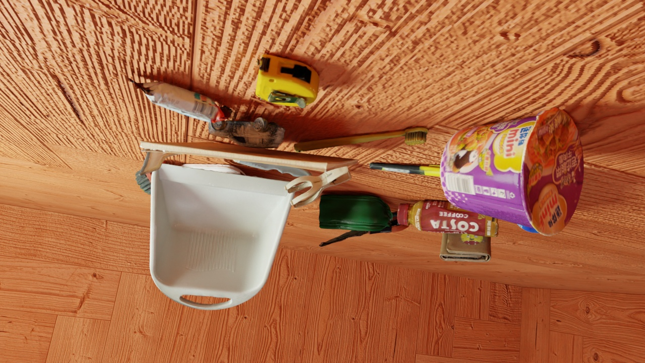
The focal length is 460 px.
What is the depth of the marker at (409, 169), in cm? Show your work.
Opposite edges: (369, 165), (439, 171)
Real size across the view ≈ 9.8 cm
Size in the image = √((439 - 369)² + (171 - 165)²) = 70 px
Distance = focal length · real size / size in the image = 460 · 9.8 / 70 = 64.4 cm
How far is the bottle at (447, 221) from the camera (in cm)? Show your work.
Opposite edges: (396, 212), (497, 221)
Real size across the view ≈ 18.2 cm
Size in the image = √((497 - 396)² + (221 - 212)²) = 101 px
Distance = focal length · real size / size in the image = 460 · 18.2 / 101 = 82.9 cm
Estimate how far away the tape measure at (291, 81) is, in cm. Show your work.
Opposite edges: (257, 75), (318, 90)
Real size across the view ≈ 5.5 cm
Size in the image = √((318 - 257)² + (90 - 75)²) = 63 px
Distance = focal length · real size / size in the image = 460 · 5.5 / 63 = 40.2 cm
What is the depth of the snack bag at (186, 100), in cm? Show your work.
Opposite edges: (129, 79), (231, 113)
Real size across the view ≈ 11.2 cm
Size in the image = √((231 - 129)² + (113 - 79)²) = 108 px
Distance = focal length · real size / size in the image = 460 · 11.2 / 108 = 47.7 cm
